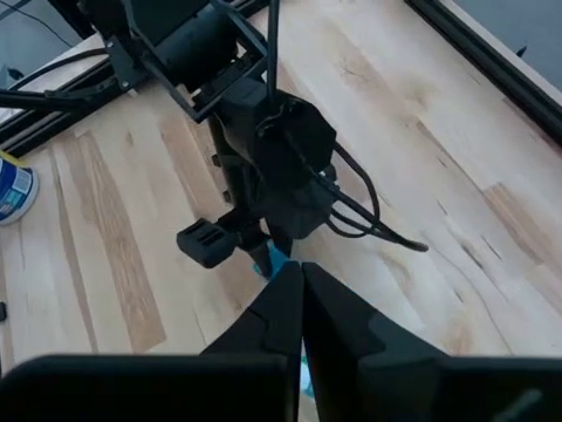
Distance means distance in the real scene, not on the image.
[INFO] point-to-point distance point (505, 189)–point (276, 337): 43 centimeters
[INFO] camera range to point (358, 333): 7 centimeters
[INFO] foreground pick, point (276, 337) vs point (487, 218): point (276, 337)
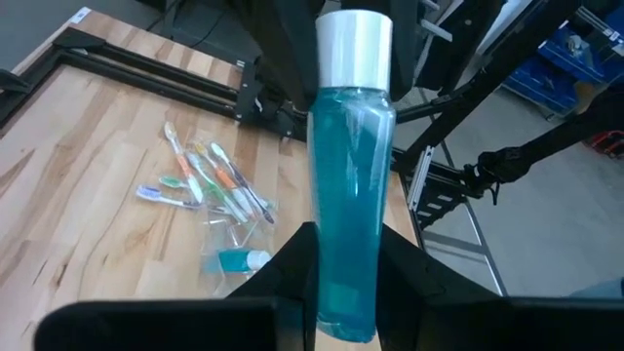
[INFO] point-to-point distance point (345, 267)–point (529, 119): 531 centimeters
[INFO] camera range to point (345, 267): 8 centimeters
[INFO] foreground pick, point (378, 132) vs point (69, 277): point (378, 132)
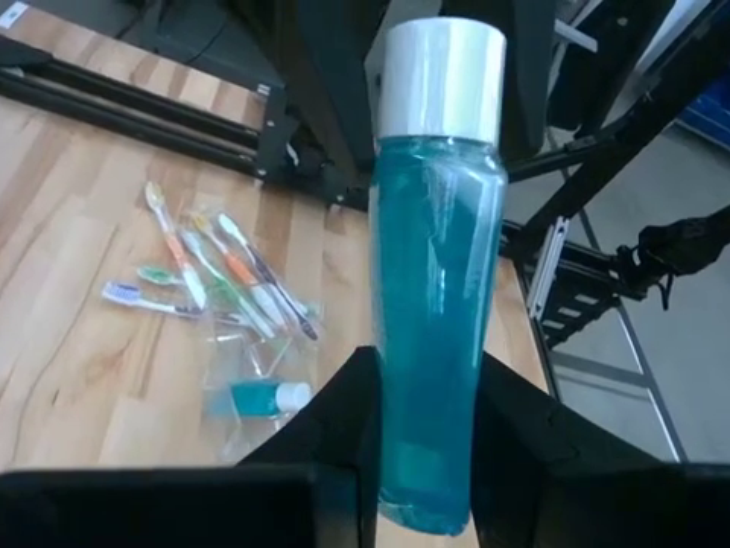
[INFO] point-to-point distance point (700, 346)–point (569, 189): 226 centimeters
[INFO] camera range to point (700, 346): 240 centimeters
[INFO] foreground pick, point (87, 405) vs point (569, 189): point (87, 405)
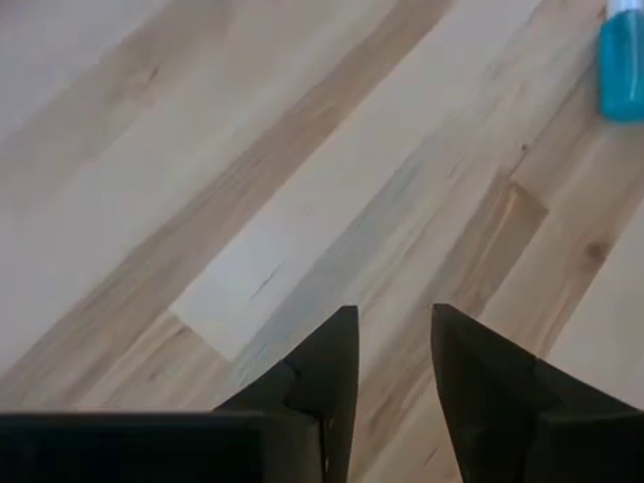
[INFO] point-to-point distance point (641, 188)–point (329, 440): 29 centimeters
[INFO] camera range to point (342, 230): 24 centimeters
